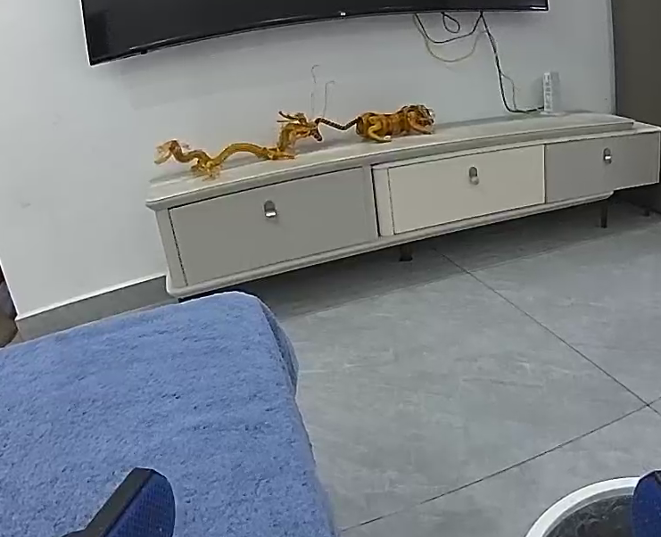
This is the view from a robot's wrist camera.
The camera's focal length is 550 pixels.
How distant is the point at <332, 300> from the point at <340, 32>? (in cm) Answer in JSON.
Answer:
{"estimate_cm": 87}
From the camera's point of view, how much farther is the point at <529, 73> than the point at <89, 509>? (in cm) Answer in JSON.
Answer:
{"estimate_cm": 160}
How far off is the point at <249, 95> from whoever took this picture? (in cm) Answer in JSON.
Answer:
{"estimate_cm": 167}
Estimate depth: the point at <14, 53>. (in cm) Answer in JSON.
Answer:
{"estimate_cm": 143}
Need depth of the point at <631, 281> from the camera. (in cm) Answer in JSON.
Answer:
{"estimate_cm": 148}
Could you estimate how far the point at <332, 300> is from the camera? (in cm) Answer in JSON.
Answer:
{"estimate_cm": 164}
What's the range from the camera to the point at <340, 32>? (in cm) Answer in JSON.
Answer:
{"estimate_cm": 168}
